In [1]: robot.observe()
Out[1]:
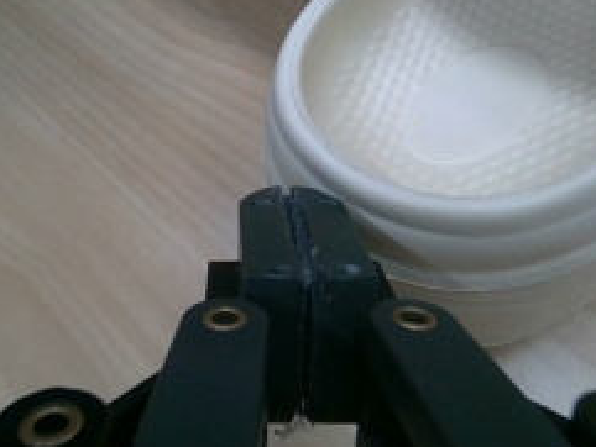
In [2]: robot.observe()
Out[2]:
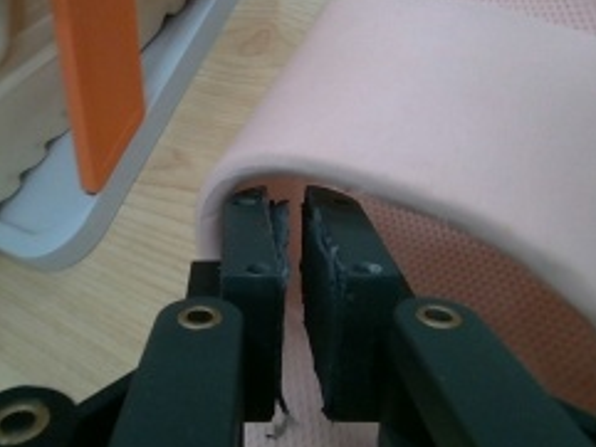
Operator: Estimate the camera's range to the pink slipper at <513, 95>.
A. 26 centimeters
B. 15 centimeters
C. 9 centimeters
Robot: C. 9 centimeters
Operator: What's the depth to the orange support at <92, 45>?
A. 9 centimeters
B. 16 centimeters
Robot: B. 16 centimeters
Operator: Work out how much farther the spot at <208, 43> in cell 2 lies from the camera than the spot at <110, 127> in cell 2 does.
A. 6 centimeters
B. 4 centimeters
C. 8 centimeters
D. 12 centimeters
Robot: B. 4 centimeters
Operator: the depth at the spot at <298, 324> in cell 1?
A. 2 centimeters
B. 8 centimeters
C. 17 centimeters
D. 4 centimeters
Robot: B. 8 centimeters
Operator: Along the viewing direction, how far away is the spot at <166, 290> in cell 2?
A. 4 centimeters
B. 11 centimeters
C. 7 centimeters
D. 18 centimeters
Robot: D. 18 centimeters
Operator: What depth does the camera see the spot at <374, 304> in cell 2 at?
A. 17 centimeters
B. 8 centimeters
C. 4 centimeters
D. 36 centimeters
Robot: B. 8 centimeters
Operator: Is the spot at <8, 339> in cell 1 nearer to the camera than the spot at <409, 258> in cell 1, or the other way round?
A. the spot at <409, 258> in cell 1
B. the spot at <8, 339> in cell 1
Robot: A. the spot at <409, 258> in cell 1
